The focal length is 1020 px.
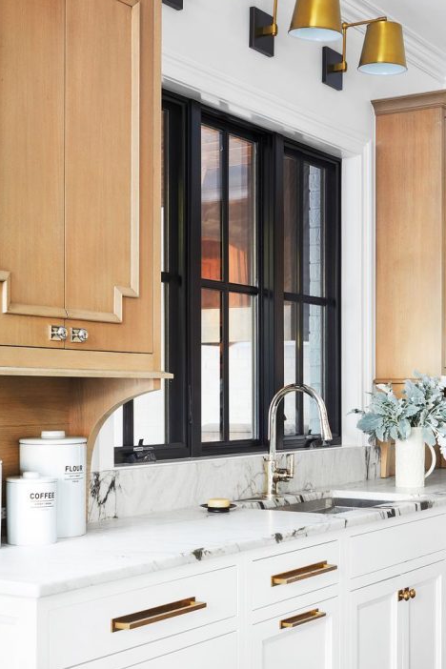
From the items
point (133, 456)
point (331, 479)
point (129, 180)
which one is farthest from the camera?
point (331, 479)

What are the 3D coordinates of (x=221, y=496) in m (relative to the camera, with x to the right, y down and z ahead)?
(0.00, 0.54, 3.38)

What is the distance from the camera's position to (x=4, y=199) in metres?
2.14

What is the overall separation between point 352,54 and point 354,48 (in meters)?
0.03

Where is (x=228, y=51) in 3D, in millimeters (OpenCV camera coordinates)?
(18, -950, 3478)

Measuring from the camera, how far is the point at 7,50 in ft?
7.10

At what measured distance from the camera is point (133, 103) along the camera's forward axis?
249 centimetres

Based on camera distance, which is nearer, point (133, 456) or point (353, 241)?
point (133, 456)

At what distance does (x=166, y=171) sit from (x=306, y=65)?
883 mm

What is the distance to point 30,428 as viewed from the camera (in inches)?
103

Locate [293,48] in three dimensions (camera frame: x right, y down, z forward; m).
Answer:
(0.27, -1.07, 3.85)

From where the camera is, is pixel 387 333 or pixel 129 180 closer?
pixel 129 180

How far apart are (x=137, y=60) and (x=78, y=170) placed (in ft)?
1.18

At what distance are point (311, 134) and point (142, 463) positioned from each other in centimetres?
156

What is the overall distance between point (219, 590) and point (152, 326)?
0.67 m

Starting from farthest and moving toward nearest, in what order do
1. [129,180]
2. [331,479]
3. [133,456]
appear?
[331,479]
[133,456]
[129,180]

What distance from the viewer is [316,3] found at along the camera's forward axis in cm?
324

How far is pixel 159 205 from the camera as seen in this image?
8.46 feet

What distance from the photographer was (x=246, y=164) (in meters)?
3.82

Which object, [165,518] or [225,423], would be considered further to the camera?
[225,423]

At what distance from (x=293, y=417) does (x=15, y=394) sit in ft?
5.50

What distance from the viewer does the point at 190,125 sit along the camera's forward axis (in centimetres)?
344

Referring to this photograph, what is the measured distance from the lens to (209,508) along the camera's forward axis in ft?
9.97
